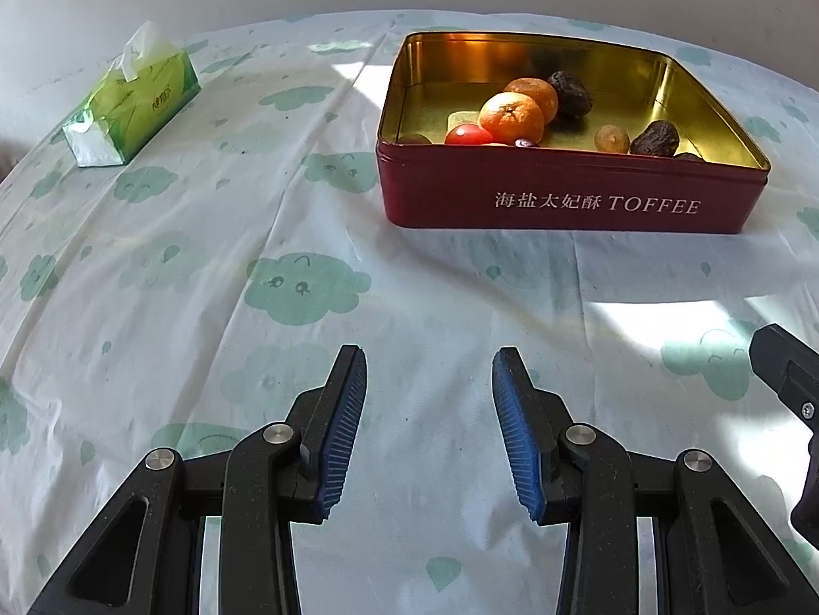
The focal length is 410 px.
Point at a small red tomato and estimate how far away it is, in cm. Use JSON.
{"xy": [466, 133], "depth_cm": 23.2}
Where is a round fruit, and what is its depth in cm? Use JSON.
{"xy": [510, 115], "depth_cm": 23.6}
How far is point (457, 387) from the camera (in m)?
0.16
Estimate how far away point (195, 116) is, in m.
0.33
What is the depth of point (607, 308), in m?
0.18
